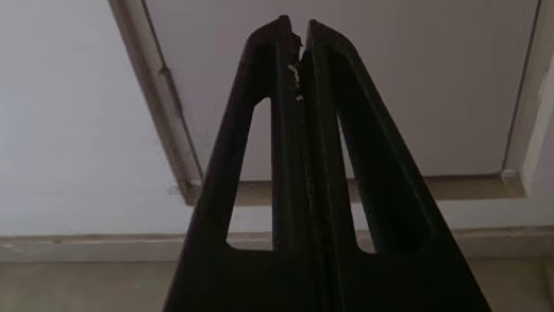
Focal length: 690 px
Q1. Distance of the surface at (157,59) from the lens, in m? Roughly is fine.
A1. 0.99

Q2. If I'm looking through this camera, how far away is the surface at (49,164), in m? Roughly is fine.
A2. 1.16

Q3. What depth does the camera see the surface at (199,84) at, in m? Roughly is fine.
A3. 1.03

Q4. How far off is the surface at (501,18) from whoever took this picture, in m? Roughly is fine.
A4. 0.91

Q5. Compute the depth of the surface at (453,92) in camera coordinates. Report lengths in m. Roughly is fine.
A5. 1.02

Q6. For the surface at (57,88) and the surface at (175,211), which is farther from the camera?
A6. surface at (175,211)

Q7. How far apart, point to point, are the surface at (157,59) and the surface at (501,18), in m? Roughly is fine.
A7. 0.47

